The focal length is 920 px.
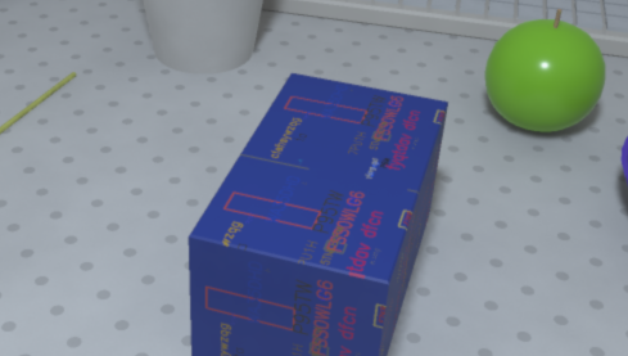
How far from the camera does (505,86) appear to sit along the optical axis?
0.51m

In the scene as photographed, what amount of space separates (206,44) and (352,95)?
0.16 metres

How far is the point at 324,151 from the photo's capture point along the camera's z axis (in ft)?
1.27

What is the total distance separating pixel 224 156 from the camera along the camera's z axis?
49.5 centimetres

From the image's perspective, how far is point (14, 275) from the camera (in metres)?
0.41

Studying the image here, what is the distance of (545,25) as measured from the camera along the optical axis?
51.1 cm

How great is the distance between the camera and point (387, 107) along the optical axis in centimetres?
41.7

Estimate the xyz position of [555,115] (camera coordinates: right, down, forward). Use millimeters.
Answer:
(129, -34, 504)

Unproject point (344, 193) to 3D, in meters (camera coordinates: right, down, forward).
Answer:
(0.012, 0.006, 0.363)

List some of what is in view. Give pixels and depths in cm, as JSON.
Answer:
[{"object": "box", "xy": [316, 238], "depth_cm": 33.9}]

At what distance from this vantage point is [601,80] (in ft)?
1.67

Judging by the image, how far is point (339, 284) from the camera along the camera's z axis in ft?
1.08

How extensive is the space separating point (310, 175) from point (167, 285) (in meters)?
0.09
